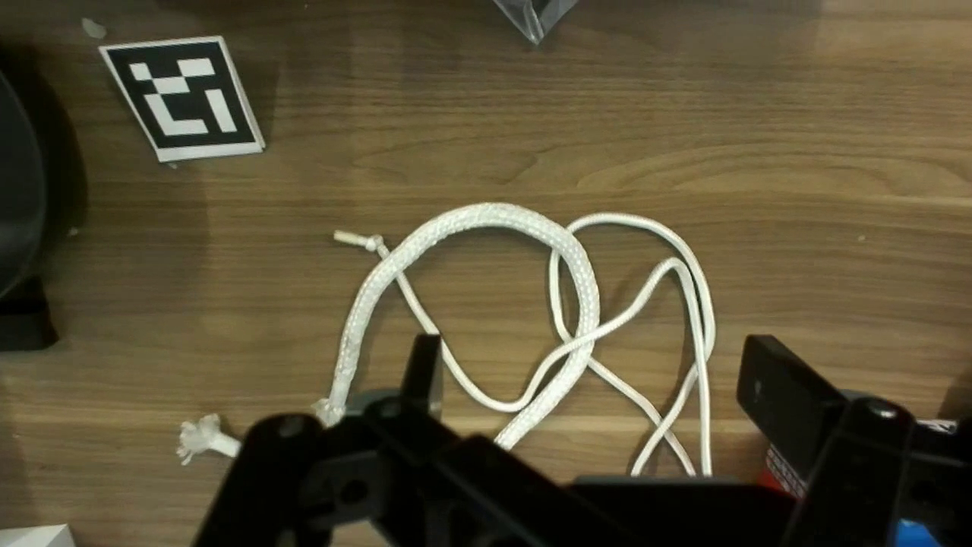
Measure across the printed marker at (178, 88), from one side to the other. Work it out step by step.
True size ≈ 6.7 cm
Edge pixels: (160, 41), (206, 157)
Apparent size = √((206 - 160)² + (157 - 41)²) = 125 px
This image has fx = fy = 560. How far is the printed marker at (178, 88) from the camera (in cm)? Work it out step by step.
Distance = focal length · true size / apparent size = 560 · 6.7 / 125 = 30.0 cm
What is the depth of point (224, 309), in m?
0.377
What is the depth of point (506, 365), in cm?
39.6
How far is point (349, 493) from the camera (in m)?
0.113
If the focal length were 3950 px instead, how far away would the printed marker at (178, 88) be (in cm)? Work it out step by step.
Distance = focal length · true size / apparent size = 3950 · 6.7 / 125 = 211.7 cm
